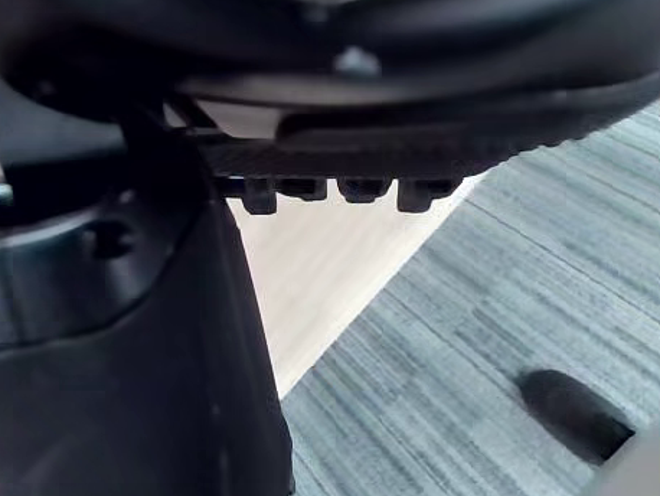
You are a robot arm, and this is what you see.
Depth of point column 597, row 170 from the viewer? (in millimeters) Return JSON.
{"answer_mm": 616}
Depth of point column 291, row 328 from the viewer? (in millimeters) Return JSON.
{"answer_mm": 609}
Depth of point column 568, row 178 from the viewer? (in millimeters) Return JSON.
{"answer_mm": 624}
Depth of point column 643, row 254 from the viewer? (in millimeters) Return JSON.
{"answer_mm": 561}
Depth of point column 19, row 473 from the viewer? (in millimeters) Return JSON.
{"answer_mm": 48}
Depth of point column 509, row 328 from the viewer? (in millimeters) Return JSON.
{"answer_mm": 576}
